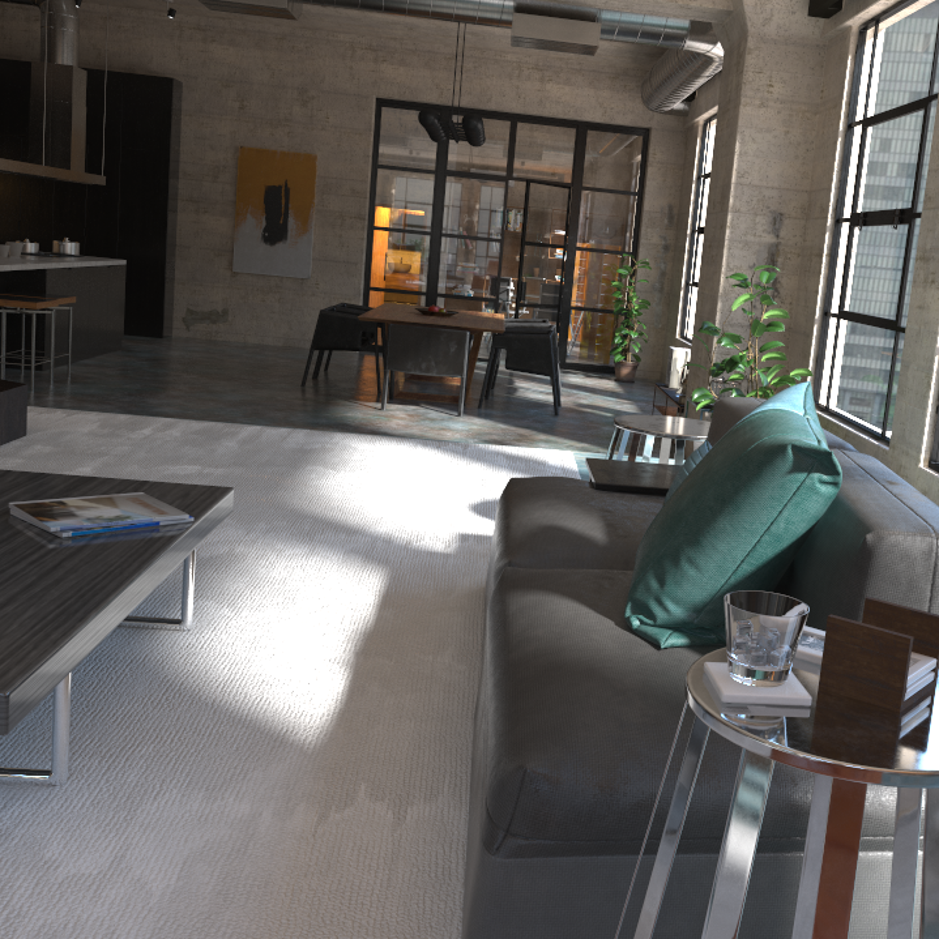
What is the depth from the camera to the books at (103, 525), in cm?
274.7
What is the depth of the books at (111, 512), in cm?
274.3
